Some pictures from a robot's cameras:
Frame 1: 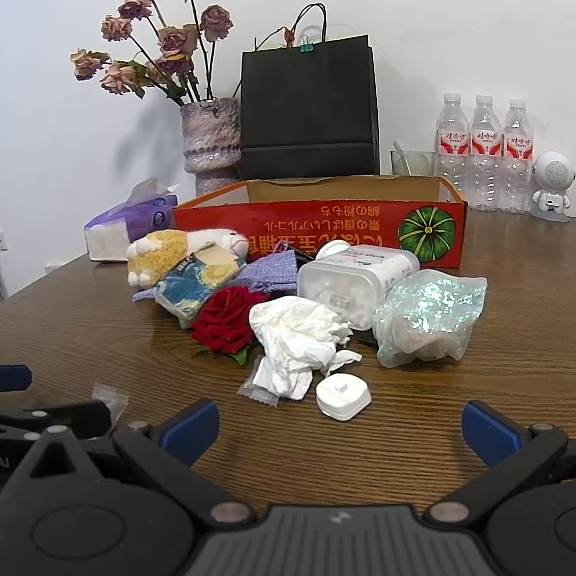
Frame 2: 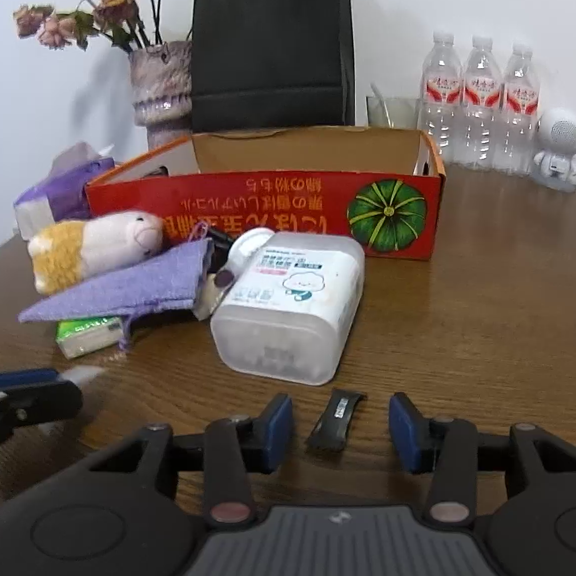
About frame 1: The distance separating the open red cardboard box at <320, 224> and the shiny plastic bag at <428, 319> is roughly 21 cm.
